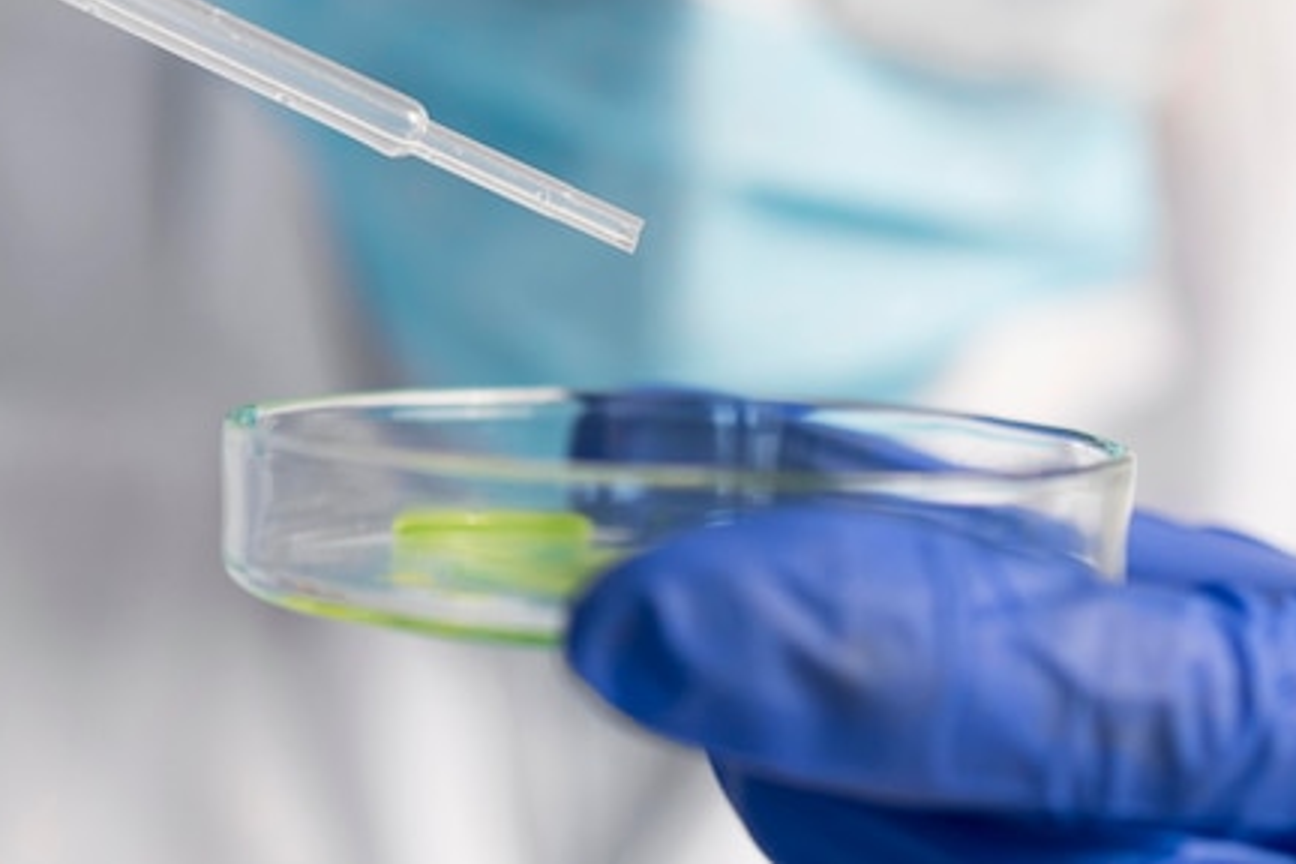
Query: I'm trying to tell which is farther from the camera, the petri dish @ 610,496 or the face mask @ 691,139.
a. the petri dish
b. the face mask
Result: b.
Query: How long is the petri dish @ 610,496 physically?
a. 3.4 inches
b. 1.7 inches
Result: a.
